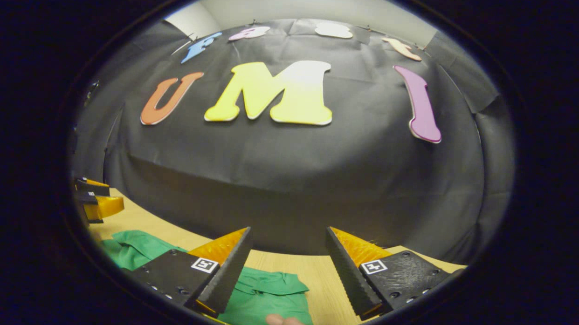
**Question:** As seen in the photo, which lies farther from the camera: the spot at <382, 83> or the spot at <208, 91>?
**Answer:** spot at <208, 91>

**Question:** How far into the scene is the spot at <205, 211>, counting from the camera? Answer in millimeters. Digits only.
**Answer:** 308

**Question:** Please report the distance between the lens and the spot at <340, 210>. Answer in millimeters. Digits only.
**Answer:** 294

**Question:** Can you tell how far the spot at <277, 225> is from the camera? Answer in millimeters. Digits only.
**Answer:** 300

